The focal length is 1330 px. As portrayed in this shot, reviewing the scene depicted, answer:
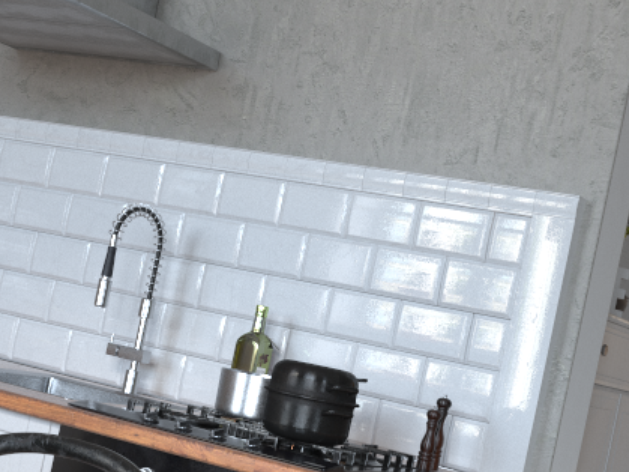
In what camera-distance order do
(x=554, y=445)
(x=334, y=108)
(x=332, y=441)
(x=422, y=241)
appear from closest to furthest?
(x=332, y=441)
(x=554, y=445)
(x=422, y=241)
(x=334, y=108)

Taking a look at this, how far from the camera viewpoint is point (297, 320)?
326cm

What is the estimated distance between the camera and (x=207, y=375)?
11.1 feet

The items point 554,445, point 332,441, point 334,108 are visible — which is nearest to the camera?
point 332,441

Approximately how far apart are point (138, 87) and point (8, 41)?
0.41 m

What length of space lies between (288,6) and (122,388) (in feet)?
3.47

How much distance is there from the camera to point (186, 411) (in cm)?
292

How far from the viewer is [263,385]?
282 centimetres

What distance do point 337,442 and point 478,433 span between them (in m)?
0.55

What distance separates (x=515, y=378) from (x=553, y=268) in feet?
0.85

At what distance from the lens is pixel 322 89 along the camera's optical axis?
11.1 feet

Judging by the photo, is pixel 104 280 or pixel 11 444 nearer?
pixel 11 444

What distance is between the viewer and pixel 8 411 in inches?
108

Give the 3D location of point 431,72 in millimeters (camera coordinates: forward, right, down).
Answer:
(3241, 284, -392)

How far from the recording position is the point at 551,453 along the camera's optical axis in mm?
2917

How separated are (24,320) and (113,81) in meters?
0.69

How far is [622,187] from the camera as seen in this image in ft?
9.96

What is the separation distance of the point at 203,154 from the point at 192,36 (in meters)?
0.35

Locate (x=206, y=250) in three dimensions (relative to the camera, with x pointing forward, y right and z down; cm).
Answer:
(344, -27, 4)

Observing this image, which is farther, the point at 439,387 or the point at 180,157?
the point at 180,157

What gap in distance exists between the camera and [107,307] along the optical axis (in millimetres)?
3571

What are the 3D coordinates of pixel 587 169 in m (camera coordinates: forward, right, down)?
(2.99, 0.62, -0.15)
